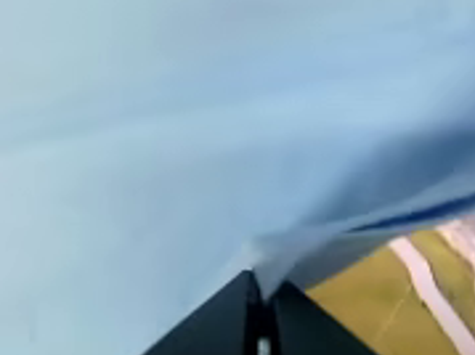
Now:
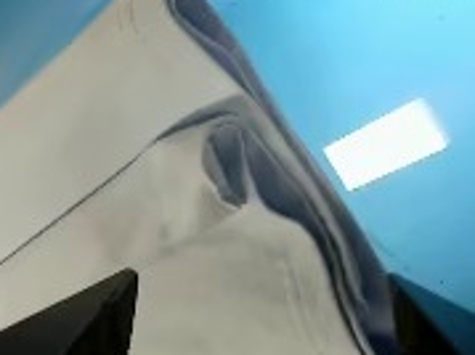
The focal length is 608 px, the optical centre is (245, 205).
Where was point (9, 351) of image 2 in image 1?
on the gripper
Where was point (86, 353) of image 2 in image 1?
on the gripper
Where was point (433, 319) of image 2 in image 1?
on the gripper
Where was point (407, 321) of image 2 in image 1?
on the gripper
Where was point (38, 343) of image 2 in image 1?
on the gripper
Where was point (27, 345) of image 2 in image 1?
on the gripper
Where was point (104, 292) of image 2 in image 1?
on the gripper
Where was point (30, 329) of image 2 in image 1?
on the gripper
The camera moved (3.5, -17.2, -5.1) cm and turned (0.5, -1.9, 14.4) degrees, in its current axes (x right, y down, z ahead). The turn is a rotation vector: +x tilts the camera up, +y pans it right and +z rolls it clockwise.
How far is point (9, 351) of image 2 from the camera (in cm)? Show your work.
Same point in image 1: it moves with the camera, so can't triangulate
Estimated depth ≈ 14.0 cm
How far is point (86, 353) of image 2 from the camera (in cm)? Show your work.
Same point in image 1: it moves with the camera, so can't triangulate
Estimated depth ≈ 15.2 cm
